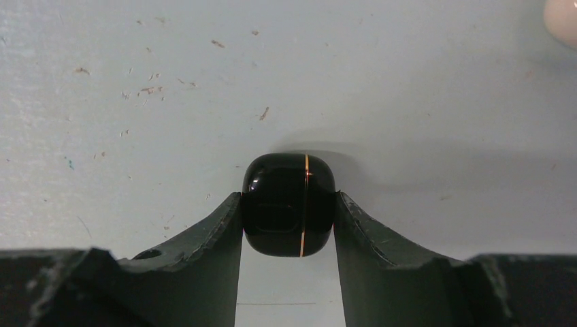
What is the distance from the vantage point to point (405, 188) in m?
0.158

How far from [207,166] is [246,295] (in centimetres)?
8.6

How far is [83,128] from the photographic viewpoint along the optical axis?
0.141 meters

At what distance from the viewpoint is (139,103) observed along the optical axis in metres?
0.138

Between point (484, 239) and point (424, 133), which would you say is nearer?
point (424, 133)

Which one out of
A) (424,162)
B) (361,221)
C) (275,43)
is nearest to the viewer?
(361,221)

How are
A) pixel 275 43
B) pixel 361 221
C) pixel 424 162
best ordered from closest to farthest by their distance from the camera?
pixel 361 221 → pixel 275 43 → pixel 424 162

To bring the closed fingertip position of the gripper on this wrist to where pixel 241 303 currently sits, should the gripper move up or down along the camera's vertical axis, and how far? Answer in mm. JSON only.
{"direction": "down", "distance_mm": 70}

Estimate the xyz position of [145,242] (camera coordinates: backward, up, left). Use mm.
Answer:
(-165, -44, 82)

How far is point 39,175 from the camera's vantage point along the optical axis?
0.149 meters

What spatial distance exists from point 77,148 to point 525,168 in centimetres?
23.4

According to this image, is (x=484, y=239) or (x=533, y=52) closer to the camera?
(x=533, y=52)

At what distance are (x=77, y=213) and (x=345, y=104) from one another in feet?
0.502

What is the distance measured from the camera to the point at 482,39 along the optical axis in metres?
0.133

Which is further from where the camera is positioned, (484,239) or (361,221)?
(484,239)

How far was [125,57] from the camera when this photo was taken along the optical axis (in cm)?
13.1

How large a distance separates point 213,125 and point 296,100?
0.138 feet

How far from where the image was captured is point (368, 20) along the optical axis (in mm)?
129

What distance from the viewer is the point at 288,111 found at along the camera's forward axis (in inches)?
5.58

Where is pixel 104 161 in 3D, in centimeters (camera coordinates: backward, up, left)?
(-14.8, 0.2, 9.5)

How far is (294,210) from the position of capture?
0.133 meters

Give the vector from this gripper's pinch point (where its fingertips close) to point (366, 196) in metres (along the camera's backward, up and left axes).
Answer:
(-0.010, 0.000, -0.041)

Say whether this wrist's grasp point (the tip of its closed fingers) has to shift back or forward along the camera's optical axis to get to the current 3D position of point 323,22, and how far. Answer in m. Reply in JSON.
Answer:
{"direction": "back", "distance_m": 0.021}

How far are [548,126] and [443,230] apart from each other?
0.247 feet

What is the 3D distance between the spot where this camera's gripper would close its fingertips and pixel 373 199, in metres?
0.047

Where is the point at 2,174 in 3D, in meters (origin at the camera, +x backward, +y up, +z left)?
(-0.148, -0.005, 0.147)

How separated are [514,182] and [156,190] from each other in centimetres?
19.4
